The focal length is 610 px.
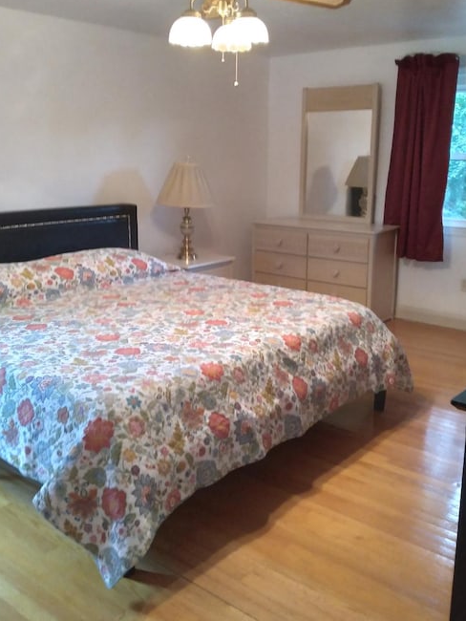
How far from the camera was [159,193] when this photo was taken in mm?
4320

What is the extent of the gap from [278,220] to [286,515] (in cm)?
318

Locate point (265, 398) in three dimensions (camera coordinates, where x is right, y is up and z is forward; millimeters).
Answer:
(129, -345, 2409)

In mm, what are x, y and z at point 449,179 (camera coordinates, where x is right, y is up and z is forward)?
(1655, 1006, 4625)

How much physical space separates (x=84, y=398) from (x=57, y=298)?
4.56 feet

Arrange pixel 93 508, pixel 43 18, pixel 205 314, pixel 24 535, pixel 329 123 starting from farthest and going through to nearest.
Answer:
pixel 329 123 → pixel 43 18 → pixel 205 314 → pixel 24 535 → pixel 93 508

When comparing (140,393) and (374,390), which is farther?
(374,390)

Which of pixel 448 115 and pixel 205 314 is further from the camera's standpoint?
pixel 448 115

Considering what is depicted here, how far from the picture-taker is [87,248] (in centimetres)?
389

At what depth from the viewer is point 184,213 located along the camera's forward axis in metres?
4.40

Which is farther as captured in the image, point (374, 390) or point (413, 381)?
point (413, 381)

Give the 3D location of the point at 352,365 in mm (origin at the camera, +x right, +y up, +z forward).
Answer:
(563, -256, 2883)

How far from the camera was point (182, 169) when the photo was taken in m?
4.18

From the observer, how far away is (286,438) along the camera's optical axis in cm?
252

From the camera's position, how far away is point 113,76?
4040mm

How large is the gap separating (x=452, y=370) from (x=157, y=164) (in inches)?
98.4

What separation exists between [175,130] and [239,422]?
2919 millimetres

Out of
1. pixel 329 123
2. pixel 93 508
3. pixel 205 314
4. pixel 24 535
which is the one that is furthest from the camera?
pixel 329 123

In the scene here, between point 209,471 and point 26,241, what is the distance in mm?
2047

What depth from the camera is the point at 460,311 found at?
186 inches

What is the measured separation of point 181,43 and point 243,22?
282mm

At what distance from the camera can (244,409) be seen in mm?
2304

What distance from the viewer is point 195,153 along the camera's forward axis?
4.74 m
